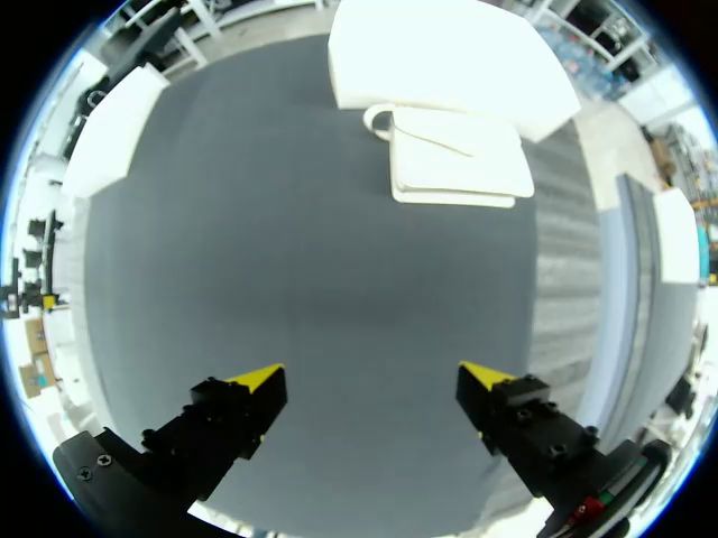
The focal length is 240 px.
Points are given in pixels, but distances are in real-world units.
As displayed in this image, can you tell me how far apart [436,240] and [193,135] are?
1.694ft

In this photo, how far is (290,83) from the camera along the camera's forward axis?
0.32 meters

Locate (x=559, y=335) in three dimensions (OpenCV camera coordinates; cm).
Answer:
(34.1, 10.4, 32.3)

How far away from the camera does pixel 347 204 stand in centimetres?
32.2

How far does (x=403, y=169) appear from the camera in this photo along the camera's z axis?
254 mm

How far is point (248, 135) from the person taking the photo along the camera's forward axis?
321mm

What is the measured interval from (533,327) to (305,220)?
397 mm

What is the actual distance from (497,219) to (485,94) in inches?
7.91

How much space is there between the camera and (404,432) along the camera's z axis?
32.2cm

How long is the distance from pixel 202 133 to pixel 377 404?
0.59m

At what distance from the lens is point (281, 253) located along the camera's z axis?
1.056 feet

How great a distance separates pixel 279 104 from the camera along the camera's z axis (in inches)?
12.63

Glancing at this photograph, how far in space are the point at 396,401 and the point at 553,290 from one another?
0.32 meters

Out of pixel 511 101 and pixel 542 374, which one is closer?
pixel 511 101

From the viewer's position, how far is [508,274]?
12.72 inches

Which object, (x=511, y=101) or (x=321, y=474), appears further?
(x=321, y=474)

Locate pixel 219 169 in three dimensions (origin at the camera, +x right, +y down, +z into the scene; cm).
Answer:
(-26.2, -18.8, 32.1)

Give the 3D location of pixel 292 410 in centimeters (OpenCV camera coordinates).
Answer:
(-12.4, 21.0, 32.2)

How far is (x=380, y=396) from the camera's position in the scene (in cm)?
32.2

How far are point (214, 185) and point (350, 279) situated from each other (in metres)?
0.29
